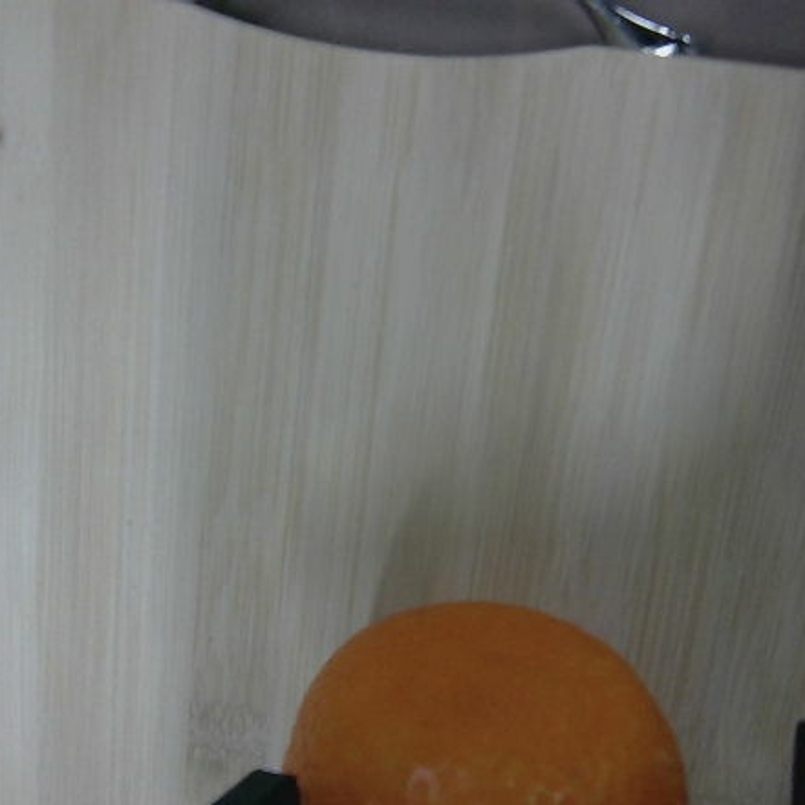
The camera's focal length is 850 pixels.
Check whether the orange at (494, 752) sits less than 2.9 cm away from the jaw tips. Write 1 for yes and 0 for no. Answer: 0
